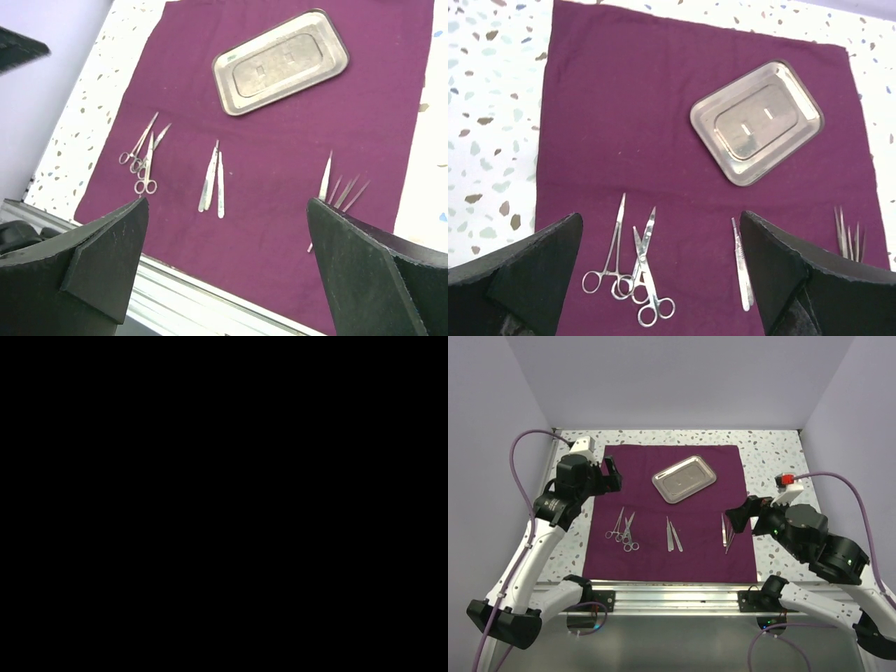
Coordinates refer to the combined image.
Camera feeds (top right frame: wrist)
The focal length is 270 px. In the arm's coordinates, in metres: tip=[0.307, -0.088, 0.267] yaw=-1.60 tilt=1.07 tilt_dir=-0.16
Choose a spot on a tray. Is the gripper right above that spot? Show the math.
Tray: pixel (757, 122)
Where the gripper would land: (624, 224)
Gap right in the image ~ 0.228 m
Gap up in the image ~ 0.181 m
Image right, in the arm's axes = (cos(yaw), sin(yaw)) = (cos(-1.60), sin(-1.60)) = (-0.029, -1.000)
Image up, in the arm's axes = (-sin(yaw), cos(yaw)) = (1.000, -0.029)
Move = gap right * image right + gap up * image up = 0.228 * (-0.029, -1.000) + 0.181 * (1.000, -0.029) = (0.174, -0.233) m
New position = tip + move = (0.307, -0.088) + (0.174, -0.233) = (0.481, -0.321) m
Length of the move = sqrt(0.174**2 + (-0.233)**2) = 0.291 m
Lined up (within 0.02 m)? 0.291 >= 0.02, so no
